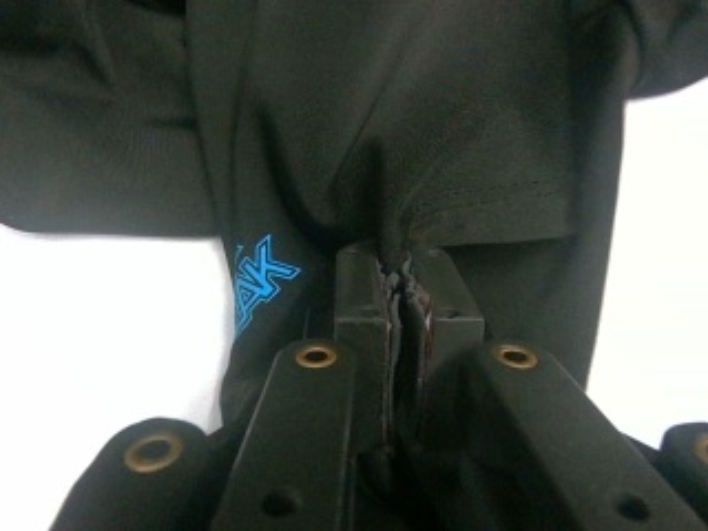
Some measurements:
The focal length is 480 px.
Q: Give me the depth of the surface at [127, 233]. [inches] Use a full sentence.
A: The surface at [127, 233] has a depth from the camera of 5.4 inches.
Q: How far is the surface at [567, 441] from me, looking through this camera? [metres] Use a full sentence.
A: Seen from the camera, the surface at [567, 441] lies at a depth of 0.058 metres.
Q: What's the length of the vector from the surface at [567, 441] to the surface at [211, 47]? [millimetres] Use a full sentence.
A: From the surface at [567, 441] to the surface at [211, 47] it is 148 millimetres.
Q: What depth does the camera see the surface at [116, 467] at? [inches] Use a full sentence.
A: From the viewpoint of this photo, the surface at [116, 467] is 2.2 inches away.
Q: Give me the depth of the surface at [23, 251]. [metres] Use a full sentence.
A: From where the picture was taken, the surface at [23, 251] is about 0.133 metres away.
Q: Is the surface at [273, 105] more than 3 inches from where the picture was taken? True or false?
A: true
